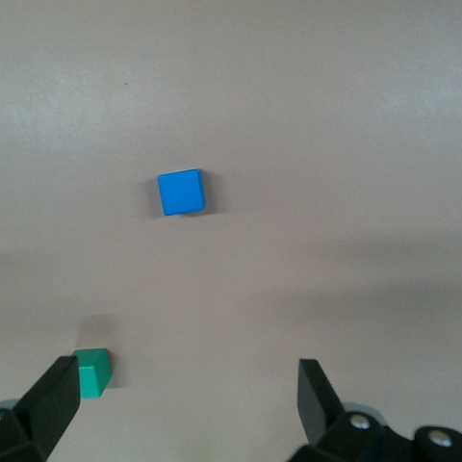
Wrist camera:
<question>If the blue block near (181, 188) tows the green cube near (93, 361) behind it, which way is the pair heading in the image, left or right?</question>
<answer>right</answer>
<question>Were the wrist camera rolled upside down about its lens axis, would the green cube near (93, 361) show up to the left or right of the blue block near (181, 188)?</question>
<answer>right</answer>
